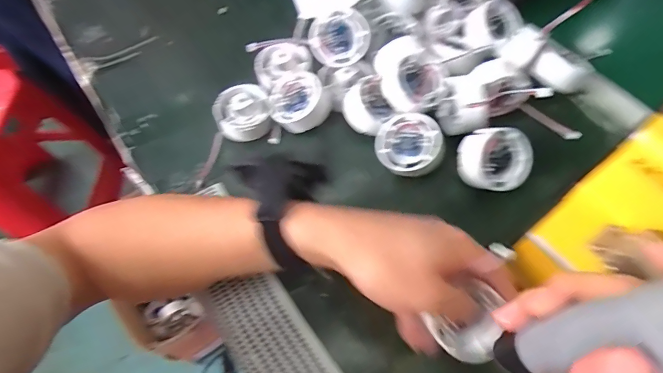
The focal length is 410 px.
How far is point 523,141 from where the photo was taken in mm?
358

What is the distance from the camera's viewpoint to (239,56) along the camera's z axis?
585 millimetres

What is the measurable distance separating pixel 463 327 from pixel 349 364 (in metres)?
0.092

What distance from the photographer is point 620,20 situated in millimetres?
687

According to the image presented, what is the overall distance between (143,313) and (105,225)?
69.6cm

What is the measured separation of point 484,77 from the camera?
1.305 ft

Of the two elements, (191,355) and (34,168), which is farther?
(34,168)

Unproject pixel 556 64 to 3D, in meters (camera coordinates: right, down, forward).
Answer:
(0.218, -0.118, 0.398)

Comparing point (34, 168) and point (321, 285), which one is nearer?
point (321, 285)

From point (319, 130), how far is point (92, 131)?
110.4 centimetres

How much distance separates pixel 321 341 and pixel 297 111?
8.25 inches

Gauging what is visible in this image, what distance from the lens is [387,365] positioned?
31.6 cm

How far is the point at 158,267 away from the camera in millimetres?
304

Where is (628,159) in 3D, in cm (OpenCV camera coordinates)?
(17.9, -1.6, 24.8)

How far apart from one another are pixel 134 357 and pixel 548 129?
105.4 centimetres

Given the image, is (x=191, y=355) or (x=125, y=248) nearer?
(x=125, y=248)

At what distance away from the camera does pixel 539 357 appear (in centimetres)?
21.1

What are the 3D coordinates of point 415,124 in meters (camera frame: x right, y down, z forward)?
(0.077, -0.057, 0.375)

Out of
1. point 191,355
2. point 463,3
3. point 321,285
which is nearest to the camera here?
point 321,285

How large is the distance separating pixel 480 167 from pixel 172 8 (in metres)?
0.508

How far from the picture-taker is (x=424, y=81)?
0.386 metres

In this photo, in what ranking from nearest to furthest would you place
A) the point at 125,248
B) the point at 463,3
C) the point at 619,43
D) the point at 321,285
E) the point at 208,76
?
the point at 125,248 → the point at 321,285 → the point at 463,3 → the point at 208,76 → the point at 619,43

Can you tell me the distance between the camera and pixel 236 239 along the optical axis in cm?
28.0
